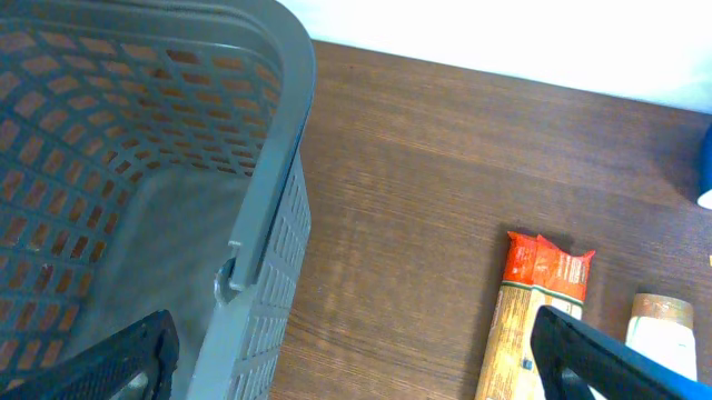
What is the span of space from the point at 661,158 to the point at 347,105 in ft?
1.392

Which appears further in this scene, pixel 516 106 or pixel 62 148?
pixel 516 106

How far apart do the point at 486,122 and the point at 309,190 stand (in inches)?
10.32

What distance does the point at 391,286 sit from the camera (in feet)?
1.419

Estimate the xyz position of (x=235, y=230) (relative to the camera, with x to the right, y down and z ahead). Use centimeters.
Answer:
(-5.6, 1.4, 16.7)

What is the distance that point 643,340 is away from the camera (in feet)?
1.195

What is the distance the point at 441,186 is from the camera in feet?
1.555

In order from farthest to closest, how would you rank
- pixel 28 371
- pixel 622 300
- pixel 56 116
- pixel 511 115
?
pixel 511 115, pixel 622 300, pixel 28 371, pixel 56 116

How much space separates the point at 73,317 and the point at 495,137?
550 mm

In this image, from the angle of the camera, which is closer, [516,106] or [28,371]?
[28,371]

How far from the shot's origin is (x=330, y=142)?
506 millimetres

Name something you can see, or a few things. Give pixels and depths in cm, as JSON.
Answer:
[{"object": "grey basket", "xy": [278, 167], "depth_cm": 17.7}]

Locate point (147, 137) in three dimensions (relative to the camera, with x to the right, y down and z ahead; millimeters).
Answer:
(-236, -72, 404)

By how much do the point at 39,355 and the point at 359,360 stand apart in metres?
0.325

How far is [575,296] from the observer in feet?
1.241

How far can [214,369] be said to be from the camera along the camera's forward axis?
0.155 metres

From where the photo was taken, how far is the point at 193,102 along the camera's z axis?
0.318 metres

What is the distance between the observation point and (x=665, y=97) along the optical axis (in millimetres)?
485
